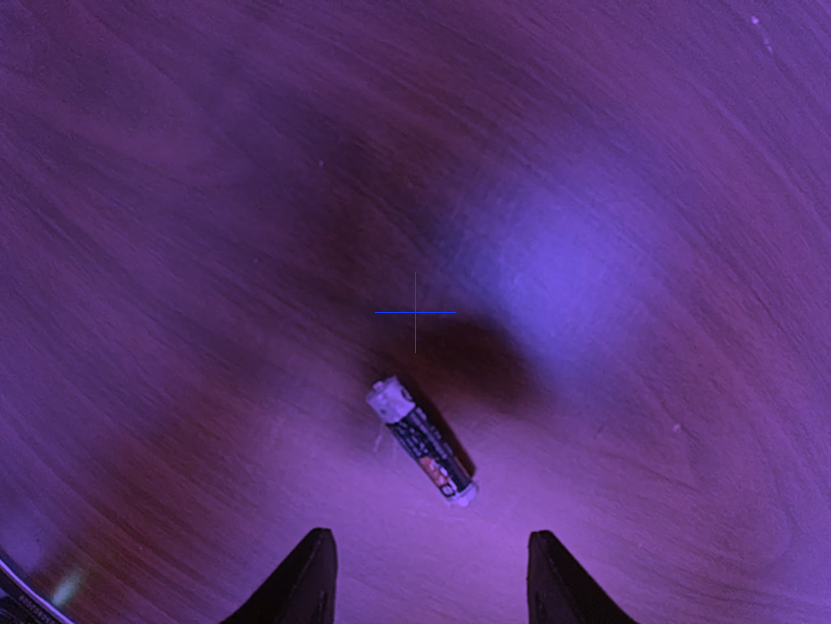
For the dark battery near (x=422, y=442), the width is 0.4 inches.
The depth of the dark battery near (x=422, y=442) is 4.5 inches.
